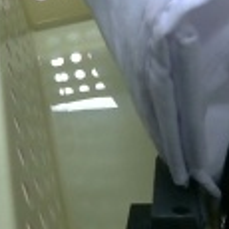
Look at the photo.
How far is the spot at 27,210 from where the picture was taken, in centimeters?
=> 12.6 cm
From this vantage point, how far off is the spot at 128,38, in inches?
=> 3.5 in
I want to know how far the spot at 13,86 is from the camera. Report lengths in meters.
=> 0.167 m
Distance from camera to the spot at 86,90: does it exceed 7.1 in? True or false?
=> true
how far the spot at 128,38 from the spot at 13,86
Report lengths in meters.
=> 0.089 m
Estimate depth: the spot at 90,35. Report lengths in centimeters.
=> 31.2 cm
